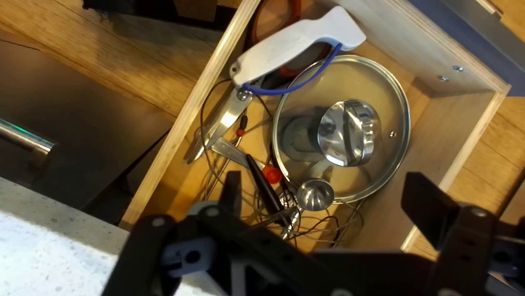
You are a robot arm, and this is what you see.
- how far away is the spoon at (316, 194) from the camera in this shot
(in cm) Digits only.
= 33.3
- Would a ruler show the spoon at (316, 194) as wider than 3cm? Reply YES or NO.
= YES
